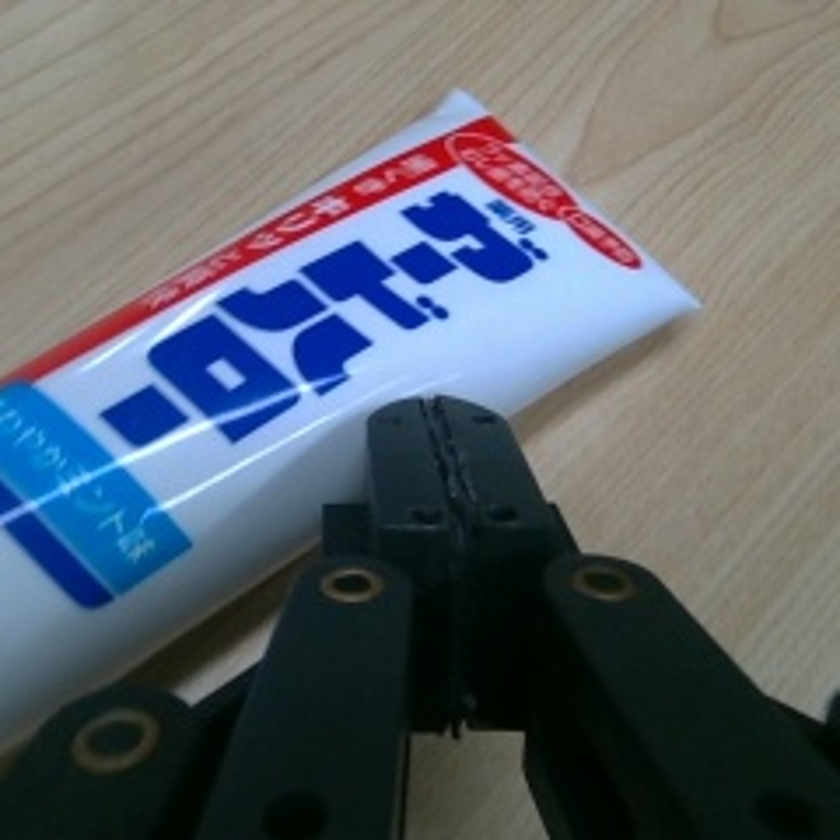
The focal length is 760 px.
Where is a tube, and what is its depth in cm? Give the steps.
Pixel: (204, 421)
Edge pixels: (27, 365), (192, 625)
Size in the image = √((192 - 27)² + (625 - 365)²) = 308 px
True size ≈ 4.5 cm
Distance from the camera = focal length · true size / size in the image = 760 · 4.5 / 308 = 11.1 cm
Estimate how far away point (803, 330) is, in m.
0.143
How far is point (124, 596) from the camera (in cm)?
10.2
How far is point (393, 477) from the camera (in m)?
0.083
